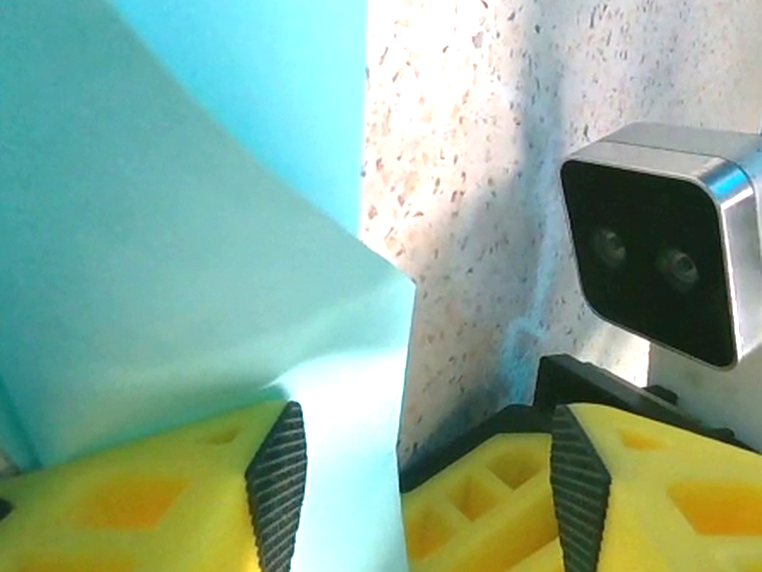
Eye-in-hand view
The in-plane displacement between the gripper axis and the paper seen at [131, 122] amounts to 32 millimeters left and 47 millimeters up.
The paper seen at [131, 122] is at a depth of 71 millimeters.
